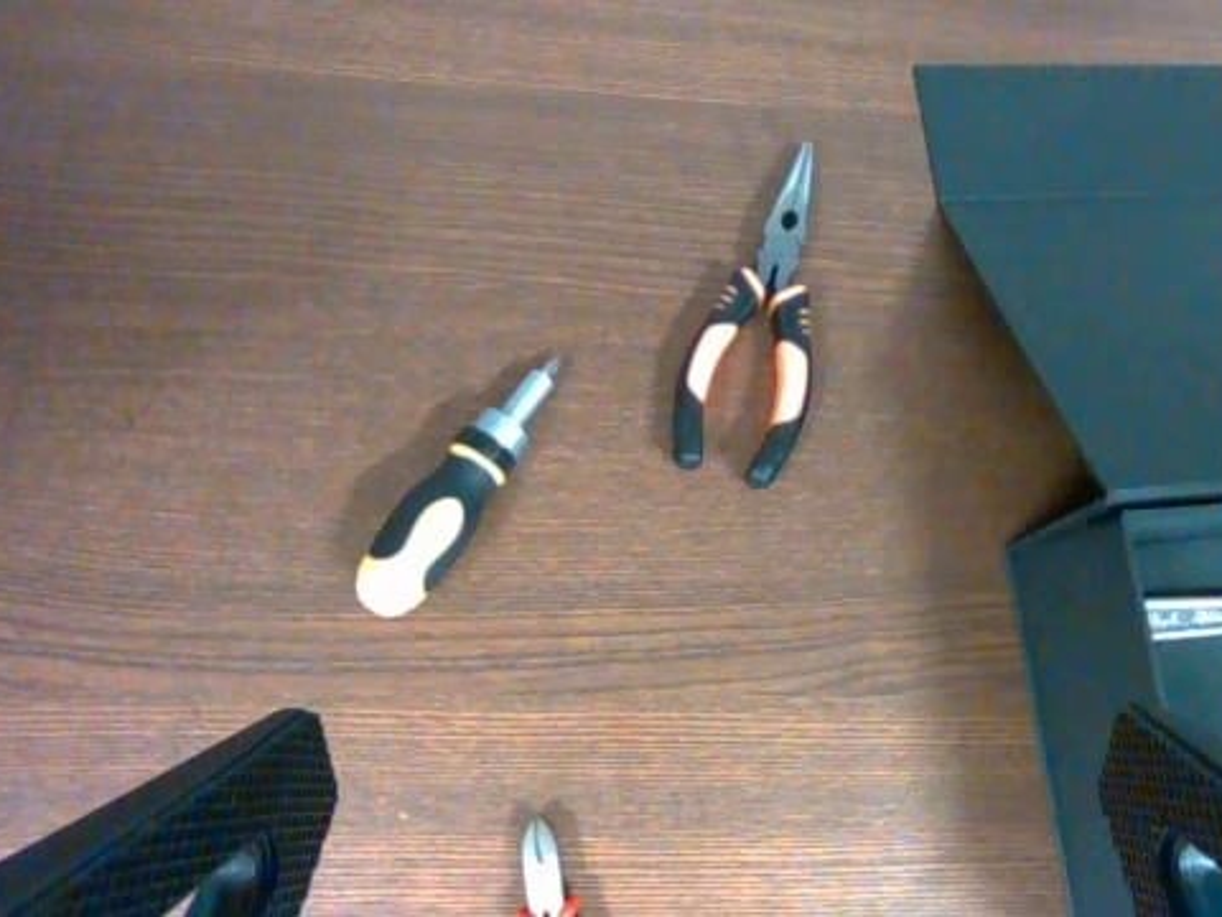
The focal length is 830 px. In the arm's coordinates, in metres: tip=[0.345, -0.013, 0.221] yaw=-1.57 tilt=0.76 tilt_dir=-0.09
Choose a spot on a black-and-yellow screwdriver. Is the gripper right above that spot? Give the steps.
Black-and-yellow screwdriver: pixel (423, 536)
Where the gripper would land: (663, 726)
Gap right in the image ≈ -0.088 m
Gap up in the image ≈ 0.064 m
Image right, in the arm's axes = (cos(yaw), sin(yaw)) = (cos(-1.57), sin(-1.57)) = (0.001, -1.000)
Image up, in the arm's axes = (-sin(yaw), cos(yaw)) = (1.000, 0.001)
Move = gap right × image right + gap up × image up = -0.088 × (0.001, -1.000) + 0.064 × (1.000, 0.001) = (0.064, 0.088) m
New position = tip + move = (0.345, -0.013) + (0.064, 0.088) = (0.409, 0.075) m
Length of the move = √(0.064² + 0.088²) = 0.109 m
Lined up (within 0.02 m)? 0.109 ≥ 0.02, so no
